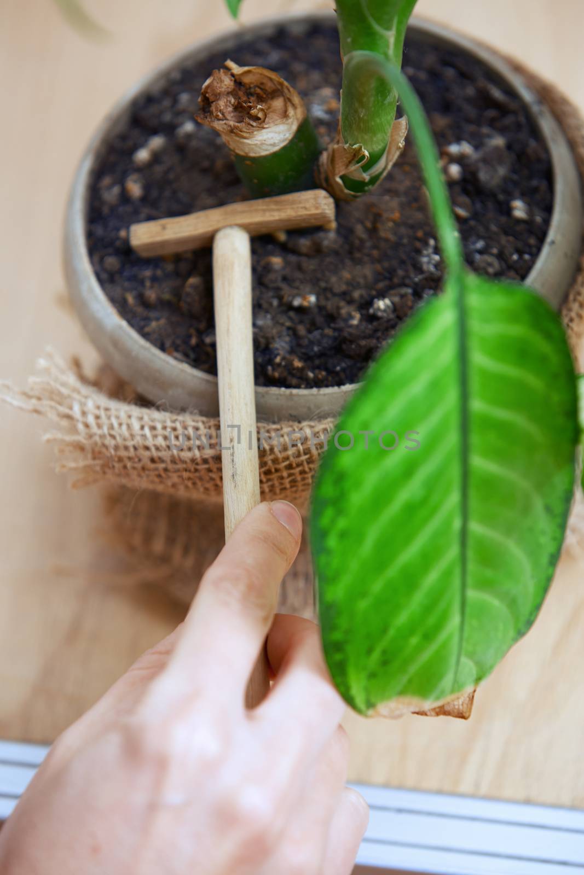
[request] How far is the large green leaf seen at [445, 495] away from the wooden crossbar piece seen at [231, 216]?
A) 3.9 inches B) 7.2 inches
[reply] B) 7.2 inches
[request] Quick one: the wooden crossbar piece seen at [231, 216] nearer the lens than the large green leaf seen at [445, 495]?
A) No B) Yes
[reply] A) No
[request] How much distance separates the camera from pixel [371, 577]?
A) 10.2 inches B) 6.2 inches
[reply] A) 10.2 inches
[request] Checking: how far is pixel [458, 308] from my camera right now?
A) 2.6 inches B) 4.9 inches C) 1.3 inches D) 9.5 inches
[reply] D) 9.5 inches
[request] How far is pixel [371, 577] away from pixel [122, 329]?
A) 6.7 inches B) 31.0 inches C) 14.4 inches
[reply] A) 6.7 inches
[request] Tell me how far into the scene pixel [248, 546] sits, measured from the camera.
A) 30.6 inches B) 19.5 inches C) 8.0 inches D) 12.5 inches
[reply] D) 12.5 inches
